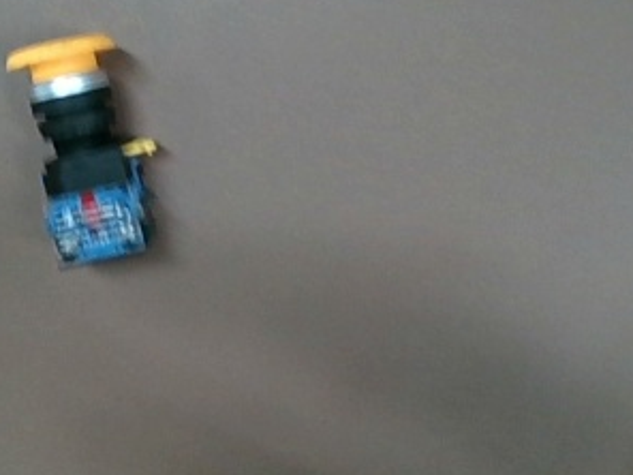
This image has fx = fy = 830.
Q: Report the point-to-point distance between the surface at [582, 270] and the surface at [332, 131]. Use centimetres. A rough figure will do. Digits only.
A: 11
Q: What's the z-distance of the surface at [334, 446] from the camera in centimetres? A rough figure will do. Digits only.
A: 33
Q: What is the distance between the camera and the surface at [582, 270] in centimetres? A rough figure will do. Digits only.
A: 32
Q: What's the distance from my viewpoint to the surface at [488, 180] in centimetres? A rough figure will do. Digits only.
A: 31
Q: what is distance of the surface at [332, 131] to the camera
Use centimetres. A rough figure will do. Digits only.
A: 31
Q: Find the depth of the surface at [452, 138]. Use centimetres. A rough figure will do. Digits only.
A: 31
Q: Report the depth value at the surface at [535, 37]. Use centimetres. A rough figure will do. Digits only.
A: 31
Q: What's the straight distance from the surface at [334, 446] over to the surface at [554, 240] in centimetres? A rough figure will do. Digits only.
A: 12
